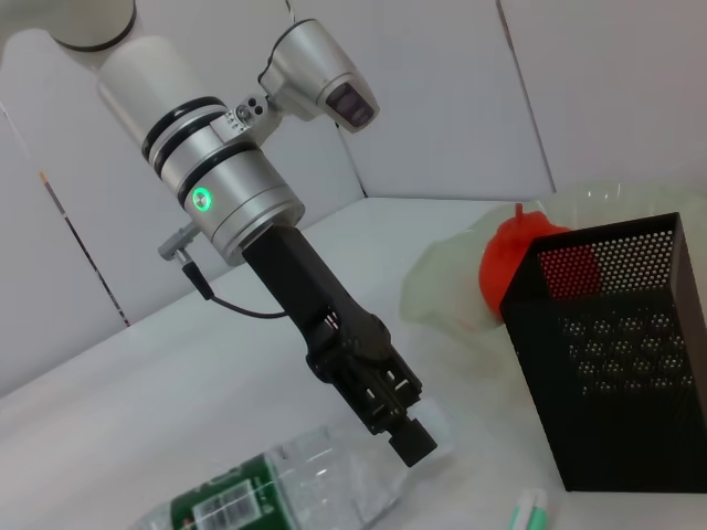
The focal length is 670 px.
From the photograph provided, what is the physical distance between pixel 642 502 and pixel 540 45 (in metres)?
0.443

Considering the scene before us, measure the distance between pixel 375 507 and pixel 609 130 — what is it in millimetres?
410

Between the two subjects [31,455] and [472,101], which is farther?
[472,101]

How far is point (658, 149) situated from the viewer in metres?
0.580

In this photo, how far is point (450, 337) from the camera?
533 mm

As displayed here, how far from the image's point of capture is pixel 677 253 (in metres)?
0.294

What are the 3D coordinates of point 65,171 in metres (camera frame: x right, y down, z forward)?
(-0.376, -0.121, 0.860)

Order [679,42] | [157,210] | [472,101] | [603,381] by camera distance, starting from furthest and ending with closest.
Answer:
1. [157,210]
2. [472,101]
3. [679,42]
4. [603,381]

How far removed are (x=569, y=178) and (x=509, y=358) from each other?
0.918 feet

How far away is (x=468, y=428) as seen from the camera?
41.9 centimetres

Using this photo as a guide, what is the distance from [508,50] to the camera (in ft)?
2.165

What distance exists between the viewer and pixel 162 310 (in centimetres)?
91.2

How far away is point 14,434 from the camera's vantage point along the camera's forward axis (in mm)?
705

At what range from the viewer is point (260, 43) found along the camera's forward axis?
944 mm

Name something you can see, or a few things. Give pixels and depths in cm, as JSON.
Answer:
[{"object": "bottle", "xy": [266, 497], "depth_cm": 35.0}]

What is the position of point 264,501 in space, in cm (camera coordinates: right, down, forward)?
(-5.0, 12.2, 34.9)

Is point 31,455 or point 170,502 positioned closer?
point 170,502

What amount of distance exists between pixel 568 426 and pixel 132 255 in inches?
28.59
